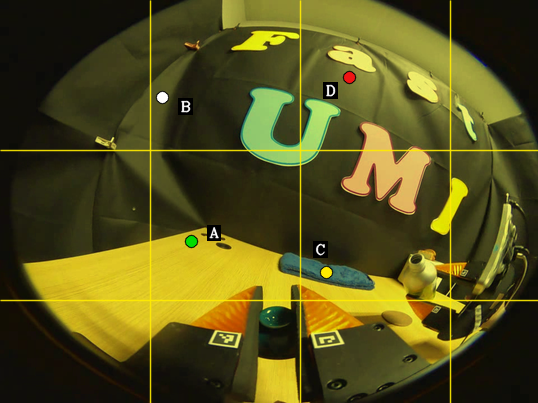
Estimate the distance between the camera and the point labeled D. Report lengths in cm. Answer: 60.6
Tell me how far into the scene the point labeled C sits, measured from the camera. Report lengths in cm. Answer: 59.4
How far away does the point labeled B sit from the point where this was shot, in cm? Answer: 56.1
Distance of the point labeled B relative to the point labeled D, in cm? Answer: 86.6
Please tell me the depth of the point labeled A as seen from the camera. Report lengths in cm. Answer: 56.1
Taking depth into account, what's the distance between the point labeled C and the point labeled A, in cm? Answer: 49.1
